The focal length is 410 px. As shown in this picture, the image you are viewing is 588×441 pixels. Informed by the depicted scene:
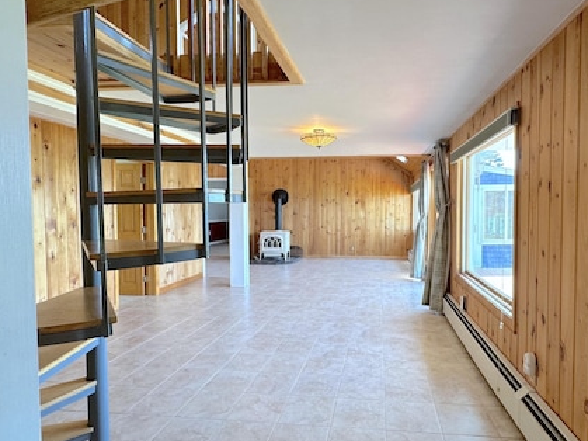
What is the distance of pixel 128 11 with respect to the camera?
324cm

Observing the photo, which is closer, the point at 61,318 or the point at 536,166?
the point at 61,318

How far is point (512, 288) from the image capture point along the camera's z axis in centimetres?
252

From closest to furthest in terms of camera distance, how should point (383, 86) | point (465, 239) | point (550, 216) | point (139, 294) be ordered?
point (550, 216) → point (383, 86) → point (465, 239) → point (139, 294)

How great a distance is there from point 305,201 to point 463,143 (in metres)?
6.70

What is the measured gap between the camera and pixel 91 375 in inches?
85.7

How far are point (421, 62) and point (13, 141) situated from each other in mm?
2080

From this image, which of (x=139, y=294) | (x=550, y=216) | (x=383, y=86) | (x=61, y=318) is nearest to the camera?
(x=61, y=318)

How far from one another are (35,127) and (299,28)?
132 inches

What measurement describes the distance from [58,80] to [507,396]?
384 centimetres

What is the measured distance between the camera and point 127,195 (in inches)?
74.9

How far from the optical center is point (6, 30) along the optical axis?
2.13 feet

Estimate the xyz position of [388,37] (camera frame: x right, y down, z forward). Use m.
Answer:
(0.46, -0.87, 1.91)

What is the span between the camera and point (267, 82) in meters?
2.73

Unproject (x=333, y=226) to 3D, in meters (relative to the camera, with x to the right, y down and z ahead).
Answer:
(1.05, 0.17, 10.18)

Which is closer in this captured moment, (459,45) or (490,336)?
(459,45)

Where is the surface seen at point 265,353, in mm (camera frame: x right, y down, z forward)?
(-219, 1155, 3581)

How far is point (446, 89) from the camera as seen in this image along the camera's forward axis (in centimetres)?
274

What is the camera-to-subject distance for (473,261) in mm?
4105

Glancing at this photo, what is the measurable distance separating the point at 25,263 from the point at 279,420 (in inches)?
81.6

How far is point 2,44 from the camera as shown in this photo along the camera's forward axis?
640mm

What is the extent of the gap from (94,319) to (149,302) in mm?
4451

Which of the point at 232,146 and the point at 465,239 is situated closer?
the point at 232,146
